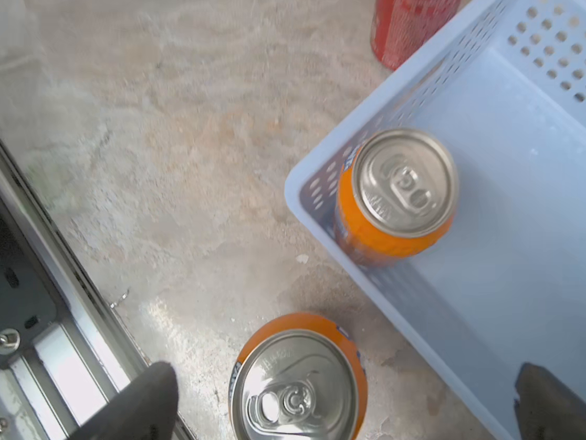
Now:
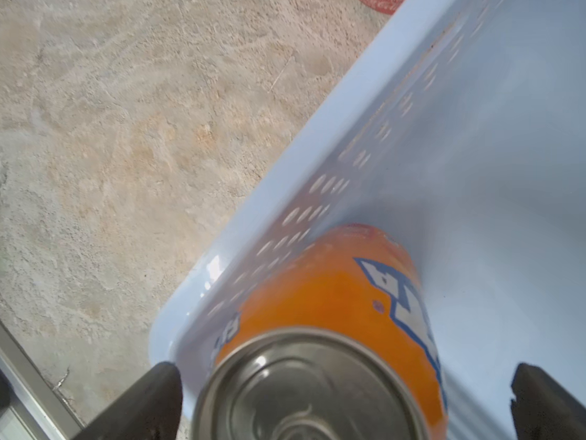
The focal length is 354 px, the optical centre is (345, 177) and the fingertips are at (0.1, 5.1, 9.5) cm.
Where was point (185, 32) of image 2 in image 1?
[268, 66]
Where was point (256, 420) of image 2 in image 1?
[380, 169]
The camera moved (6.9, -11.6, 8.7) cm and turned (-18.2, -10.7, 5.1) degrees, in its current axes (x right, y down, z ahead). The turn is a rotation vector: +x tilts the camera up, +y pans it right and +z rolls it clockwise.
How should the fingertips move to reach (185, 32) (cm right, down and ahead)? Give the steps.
Match in image 1: (268, 66)
Lens distortion: small
With the camera's turn undone = (268, 66) rotated by (18.2, 10.7, -5.1) degrees = (312, -65)
Parallax in x = 312 − 185 = 127 px
Pixels from centre = 312 − 345 = -33 px
Depth = (focal length × move right − pixels from centre × move ahead) / parallax = (354 × 6.9 − (-33) × 8.7) / 127 = (2442.6 − (-287.1)) / 127 = 2729.7 / 127 = 21.5 cm
Right of the camera ≈ -9.7 cm
Down from the camera ≈ -8.2 cm
From the fingertips = (right, down, depth) − fingertips = (-9.7, -8.2, 21.5) − (0.1, 5.1, 9.5) = (-9.8, -13.3, 12.0) cm
If I closed now, would that point be between the fingertips? no
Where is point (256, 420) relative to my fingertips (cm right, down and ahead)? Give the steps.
Match in image 1: (380, 169)
Lens distortion: small
With the camera's turn undone = (380, 169) rotated by (18.2, 10.7, -5.1) degrees = (447, 42)
Parallax in y = 42 − 420 = -378 px
Pixels from centre = 42 − 177 = -135 px
Depth = (focal length × move down − pixels from centre × move ahead) / parallax = (354 × (-11.6) − (-135) × 8.7) / (-378) = (-4106.4 − (-1174.5)) / (-378) = -2931.9 / (-378) = 7.8 cm
Right of the camera ≈ -1.9 cm
Down from the camera ≈ 5.0 cm
From the fingertips = (right, down, depth) − fingertips = (-1.9, 5.0, 7.8) − (0.1, 5.1, 9.5) = (-2.0, -0.1, -1.7) cm
If I closed now, would that point be between the fingertips? yes
